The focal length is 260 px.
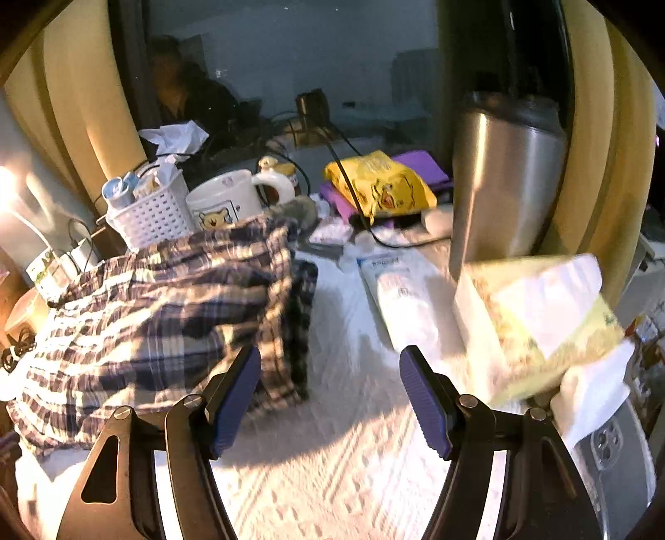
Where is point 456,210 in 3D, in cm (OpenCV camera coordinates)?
(10.3, -5.9, 18.3)

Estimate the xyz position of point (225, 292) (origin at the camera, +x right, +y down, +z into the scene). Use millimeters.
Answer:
(-75, 6, 174)

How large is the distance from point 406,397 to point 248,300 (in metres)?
0.128

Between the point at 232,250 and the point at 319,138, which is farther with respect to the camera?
the point at 319,138

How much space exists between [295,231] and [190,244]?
11.4cm

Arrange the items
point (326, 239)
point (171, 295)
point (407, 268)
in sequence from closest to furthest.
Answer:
point (171, 295) → point (407, 268) → point (326, 239)

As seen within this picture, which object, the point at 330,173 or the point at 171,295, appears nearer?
the point at 171,295

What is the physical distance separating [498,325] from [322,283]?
6.40 inches

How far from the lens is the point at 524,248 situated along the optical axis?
0.155m

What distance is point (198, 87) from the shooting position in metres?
0.273

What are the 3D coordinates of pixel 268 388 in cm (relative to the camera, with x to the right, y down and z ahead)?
(-3.6, 6.3, 14.0)

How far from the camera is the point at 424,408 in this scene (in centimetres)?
8.0

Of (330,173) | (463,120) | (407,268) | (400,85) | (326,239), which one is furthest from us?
(400,85)

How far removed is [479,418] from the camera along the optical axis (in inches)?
2.42

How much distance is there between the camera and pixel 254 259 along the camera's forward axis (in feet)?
0.674

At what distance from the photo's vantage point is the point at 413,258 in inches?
9.78

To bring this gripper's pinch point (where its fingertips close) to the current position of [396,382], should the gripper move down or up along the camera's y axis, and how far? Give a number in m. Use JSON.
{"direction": "down", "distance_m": 0.031}

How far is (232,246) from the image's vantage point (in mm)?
221

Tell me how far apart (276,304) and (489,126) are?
179mm

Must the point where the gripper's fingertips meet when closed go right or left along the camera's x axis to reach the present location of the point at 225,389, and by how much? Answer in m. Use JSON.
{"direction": "left", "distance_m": 0.037}

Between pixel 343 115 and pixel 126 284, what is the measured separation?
1.579 feet

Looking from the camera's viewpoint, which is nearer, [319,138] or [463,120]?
[463,120]

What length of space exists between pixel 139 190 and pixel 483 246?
1.172 ft

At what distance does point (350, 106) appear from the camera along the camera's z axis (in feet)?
1.411

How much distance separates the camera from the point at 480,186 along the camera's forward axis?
146 millimetres

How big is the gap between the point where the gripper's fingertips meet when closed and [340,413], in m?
0.054

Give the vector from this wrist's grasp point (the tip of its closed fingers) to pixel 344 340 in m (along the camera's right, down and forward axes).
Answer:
(0.011, 0.007, 0.065)
